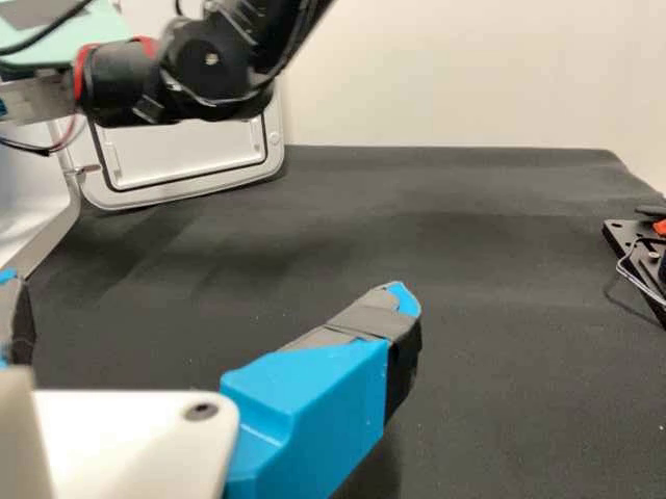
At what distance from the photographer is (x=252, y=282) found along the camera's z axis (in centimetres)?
41.5

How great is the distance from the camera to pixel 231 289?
1.332ft

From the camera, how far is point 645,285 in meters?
0.378

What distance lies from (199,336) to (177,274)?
4.05 inches

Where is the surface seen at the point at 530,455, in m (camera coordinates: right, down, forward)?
(0.105, 0.108, 0.248)

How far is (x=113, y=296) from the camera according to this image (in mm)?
403

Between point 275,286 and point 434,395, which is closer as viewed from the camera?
point 434,395

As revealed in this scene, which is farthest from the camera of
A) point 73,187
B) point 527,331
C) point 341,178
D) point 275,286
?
point 341,178

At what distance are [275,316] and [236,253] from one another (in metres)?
0.123

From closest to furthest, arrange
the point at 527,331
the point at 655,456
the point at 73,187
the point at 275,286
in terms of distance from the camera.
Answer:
1. the point at 655,456
2. the point at 527,331
3. the point at 275,286
4. the point at 73,187

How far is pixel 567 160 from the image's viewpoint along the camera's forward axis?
69.1cm

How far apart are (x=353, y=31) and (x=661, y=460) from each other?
2.143 ft

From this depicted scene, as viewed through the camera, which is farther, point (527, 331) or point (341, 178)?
point (341, 178)

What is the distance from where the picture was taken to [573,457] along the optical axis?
9.66 inches

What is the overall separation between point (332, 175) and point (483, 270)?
32.1cm

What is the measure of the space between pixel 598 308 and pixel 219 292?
0.305 m

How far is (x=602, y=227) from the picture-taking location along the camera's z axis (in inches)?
19.29

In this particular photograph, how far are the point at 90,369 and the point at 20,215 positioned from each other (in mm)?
264

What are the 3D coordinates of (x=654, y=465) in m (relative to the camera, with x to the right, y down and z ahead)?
(0.164, 0.109, 0.240)

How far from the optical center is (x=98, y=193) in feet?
1.775

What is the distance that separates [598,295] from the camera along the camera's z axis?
37.7cm

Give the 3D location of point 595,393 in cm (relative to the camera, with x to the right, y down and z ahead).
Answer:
(16.0, 8.6, 28.5)
